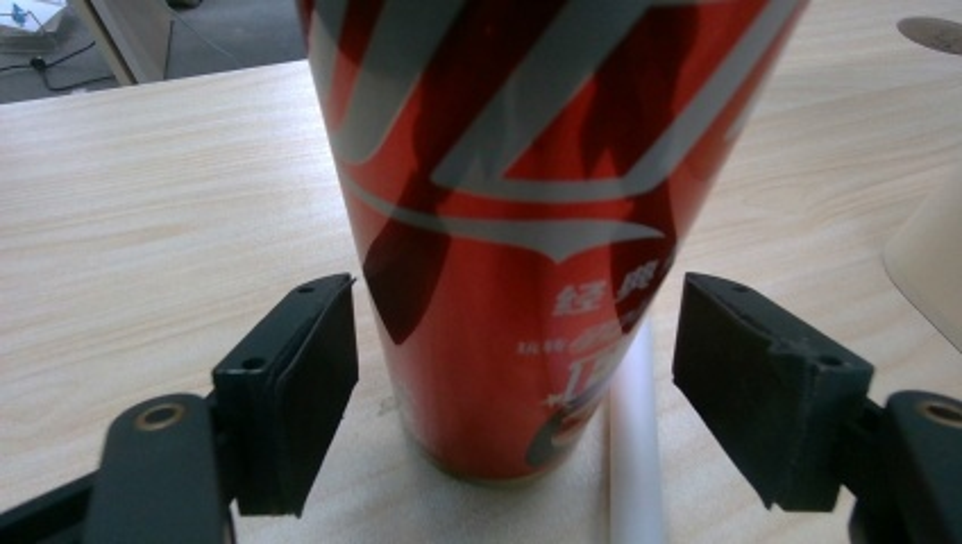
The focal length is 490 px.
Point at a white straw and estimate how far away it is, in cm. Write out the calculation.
Pixel: (636, 454)
Edge pixels: (607, 433), (657, 431)
Span in pixels = √((657 - 607)² + (433 - 431)²) = 50 px
Actual span ≈ 1.4 cm
Depth = focal length × actual span / span in pixels = 490 × 1.4 / 50 = 13.7 cm
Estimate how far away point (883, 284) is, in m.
0.17
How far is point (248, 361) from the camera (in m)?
0.07
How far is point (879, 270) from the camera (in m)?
0.18
